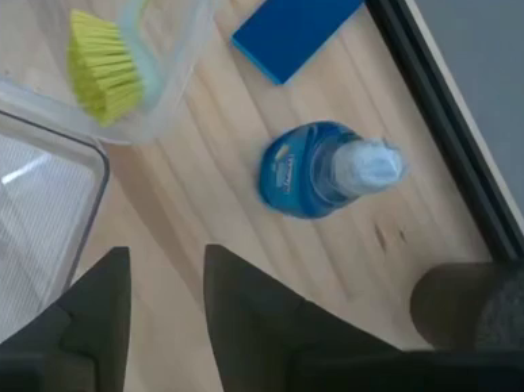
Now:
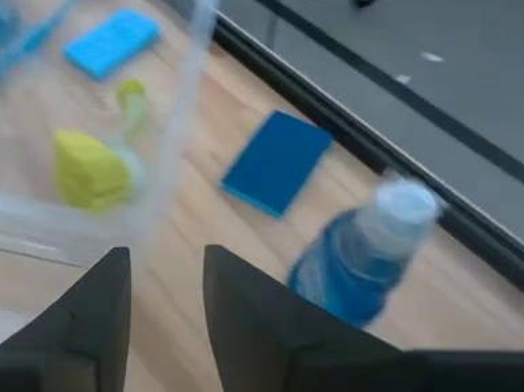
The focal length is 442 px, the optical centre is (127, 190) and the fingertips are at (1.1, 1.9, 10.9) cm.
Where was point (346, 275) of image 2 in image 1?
[310, 188]
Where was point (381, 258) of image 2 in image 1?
[338, 192]
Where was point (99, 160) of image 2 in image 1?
[112, 73]
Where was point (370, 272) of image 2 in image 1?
[327, 196]
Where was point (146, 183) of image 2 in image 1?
[159, 91]
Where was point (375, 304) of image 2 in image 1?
[324, 212]
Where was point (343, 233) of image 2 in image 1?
[322, 153]
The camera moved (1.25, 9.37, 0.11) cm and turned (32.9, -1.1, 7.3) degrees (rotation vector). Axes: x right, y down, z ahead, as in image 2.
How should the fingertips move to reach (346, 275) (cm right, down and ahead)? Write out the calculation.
Match in image 1: (310, 188)
Lens distortion: small
With the camera's turn undone = (310, 188) rotated by (-32.9, 1.1, -7.3) degrees = (368, 442)
Parallax in y = 442 − 275 = 167 px
Pixels from centre = 442 − 190 = 252 px
Depth = (focal length × move down − pixels from centre × move ahead) / parallax = (442 × 9.37 − 252 × 0.11) / 167 = (4141.54 − 27.72) / 167 = 4113.82 / 167 = 24.6 cm
Right of the camera = (x − centre x) × depth / focal length = (346 − 127) × 24.6 / 442 = 12.2 cm
Down from the camera = (y − centre y) × depth / focal length = (275 − 190) × 24.6 / 442 = 4.7 cm
From the fingertips = (right, down, depth) − fingertips = (12.2, 4.7, 24.6) − (1.1, 1.9, 10.9) = (11.1, 2.8, 13.7) cm
Would closing now pinch that exact spot? no
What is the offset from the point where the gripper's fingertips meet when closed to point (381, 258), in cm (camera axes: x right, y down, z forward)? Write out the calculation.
Match in image 1: (338, 192)
Lens distortion: small
With the camera's turn undone = (338, 192) rotated by (-32.9, 1.1, -7.3) degrees = (403, 443)
Parallax in y = 443 − 258 = 185 px
Pixels from centre = 443 − 190 = 253 px
Depth = (focal length × move down − pixels from centre × move ahead) / parallax = (442 × 9.37 − 253 × 0.11) / 185 = (4141.54 − 27.83) / 185 = 4113.71 / 185 = 22.2 cm
Right of the camera ≈ 12.9 cm
Down from the camera ≈ 3.5 cm
From the fingertips = (right, down, depth) − fingertips = (12.9, 3.5, 22.2) − (1.1, 1.9, 10.9) = (11.8, 1.6, 11.3) cm
Would closing now pinch that exact spot? no
